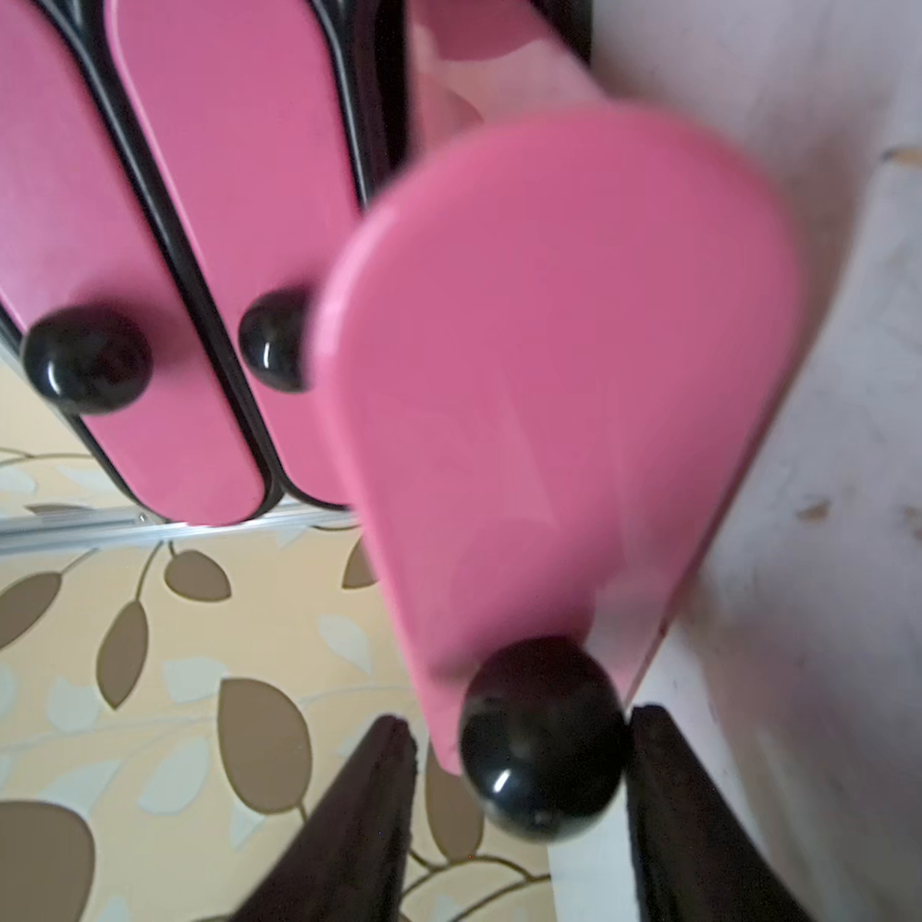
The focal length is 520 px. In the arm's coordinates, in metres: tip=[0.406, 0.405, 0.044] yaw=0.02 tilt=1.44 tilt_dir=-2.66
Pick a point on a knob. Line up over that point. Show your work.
Knob: at (542, 739)
Going straight down, the gripper lands at: (735, 709)
Gap right in the picture ≈ 0.002 m
Gap up in the picture ≈ 0.020 m (as if seen from straight overhead; perspective puts the point's pixel below the landing spot)
Picture right, in the arm's axes = (cos(yaw), sin(yaw)) = (cos(0.02), sin(0.02)) = (1.000, 0.020)
Picture up, in the arm's axes = (-sin(yaw), cos(yaw)) = (-0.020, 1.000)
Move = gap right × picture right + gap up × picture up = 0.002 × (1.000, 0.020) + 0.020 × (-0.020, 1.000) = (0.002, 0.020) m
Target = tip + move = (0.406, 0.405) + (0.002, 0.020) = (0.408, 0.425) m
Length of the move = √(0.002² + 0.020²) = 0.02010 m
Lined up before the move (within 0.02 m)? 0.02010 ≥ 0.02, so no
